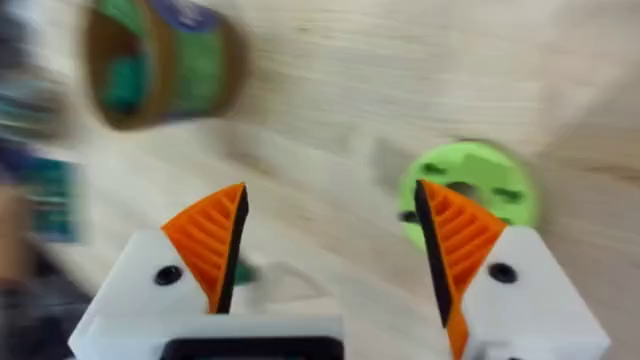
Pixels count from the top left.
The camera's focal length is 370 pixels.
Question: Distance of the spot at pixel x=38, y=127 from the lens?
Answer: About 23.9 in

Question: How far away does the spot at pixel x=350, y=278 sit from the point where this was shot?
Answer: About 13.3 in

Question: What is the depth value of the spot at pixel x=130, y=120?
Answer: About 13.0 in

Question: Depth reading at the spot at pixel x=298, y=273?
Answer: About 14.5 in

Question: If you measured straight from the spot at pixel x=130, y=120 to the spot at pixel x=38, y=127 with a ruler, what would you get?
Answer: About 16.1 in

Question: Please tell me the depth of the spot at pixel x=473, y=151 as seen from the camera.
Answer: About 9.7 in

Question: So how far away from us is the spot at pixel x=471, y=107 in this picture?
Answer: About 10.3 in

